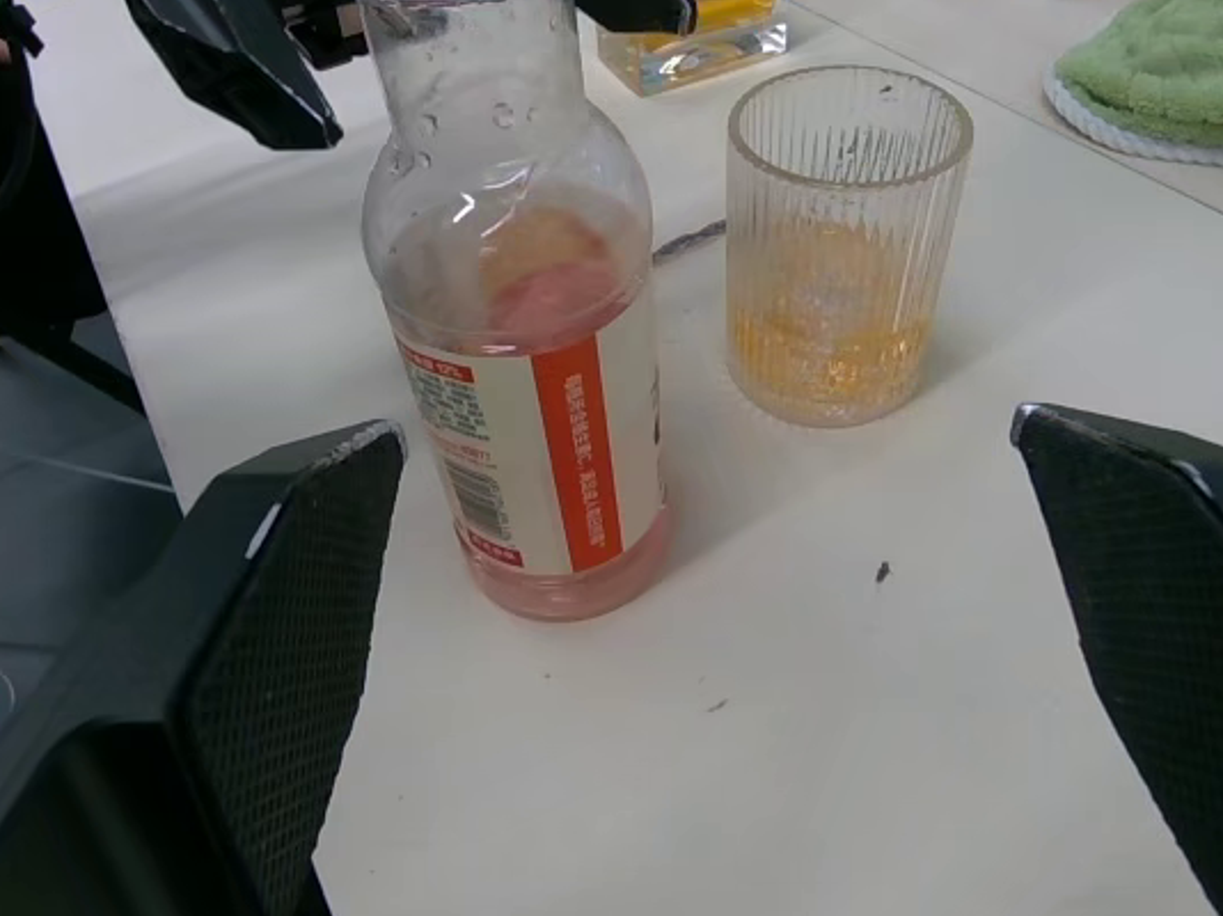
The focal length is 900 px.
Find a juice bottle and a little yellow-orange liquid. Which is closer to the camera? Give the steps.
Juice bottle: pixel (516, 271), depth ≈ 17.1 cm
Little yellow-orange liquid: pixel (830, 344), depth ≈ 27.3 cm
Comparison: 17.1 < 27.3
Closer to the camera: juice bottle
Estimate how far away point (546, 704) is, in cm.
23.2
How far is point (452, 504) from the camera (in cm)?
23.0
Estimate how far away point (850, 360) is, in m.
0.28
